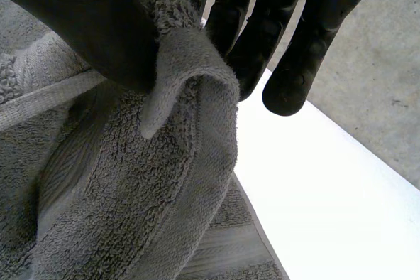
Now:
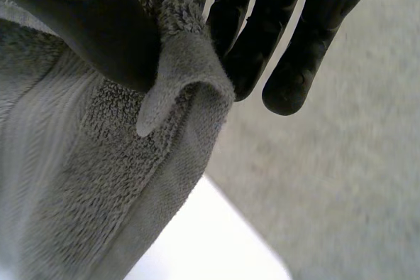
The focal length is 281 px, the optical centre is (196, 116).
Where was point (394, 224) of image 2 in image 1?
out of view
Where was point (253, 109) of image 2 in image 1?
[390, 30]
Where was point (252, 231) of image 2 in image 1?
[398, 175]
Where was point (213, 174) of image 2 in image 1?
[340, 116]
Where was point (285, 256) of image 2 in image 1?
out of view
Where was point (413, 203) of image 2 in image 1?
out of view
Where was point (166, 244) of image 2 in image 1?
[313, 193]
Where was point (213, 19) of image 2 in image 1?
on the gripper
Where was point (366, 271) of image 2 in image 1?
out of view
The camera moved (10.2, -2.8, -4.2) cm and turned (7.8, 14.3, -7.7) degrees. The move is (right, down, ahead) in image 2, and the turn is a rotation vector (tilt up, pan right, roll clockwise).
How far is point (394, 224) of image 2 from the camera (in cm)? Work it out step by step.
Match in image 1: out of view, so can't triangulate
Depth: about 55.2 cm
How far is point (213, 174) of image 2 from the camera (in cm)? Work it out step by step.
Match in image 1: (340, 116)
Lens distortion: small
Without the rotation = (340, 116) rotated by (-7.8, -14.3, 7.7) degrees = (258, 166)
Disparity in x = 258 - 213 = 45 px
Pixels from centre = 258 - 196 = 62 px
Depth = (focal length * move right - pixels from centre * move ahead) / disparity = (281 * 10.2 - 62 * (-4.2)) / 45 = (2866.2 - (-260.4)) / 45 = 3126.6 / 45 = 69.5 cm
